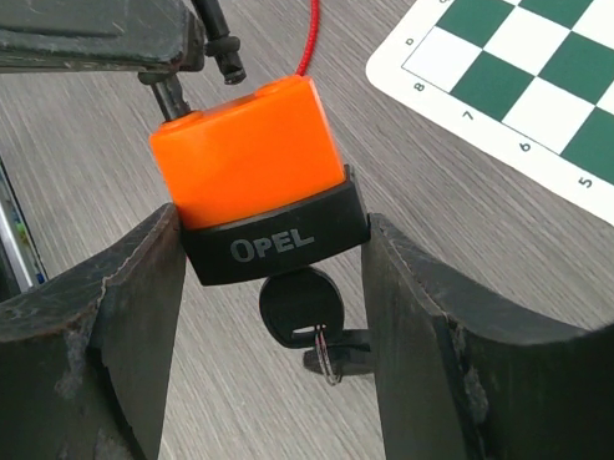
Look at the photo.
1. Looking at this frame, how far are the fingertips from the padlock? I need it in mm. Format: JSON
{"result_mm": 27}
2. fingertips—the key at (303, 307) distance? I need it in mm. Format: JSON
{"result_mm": 24}
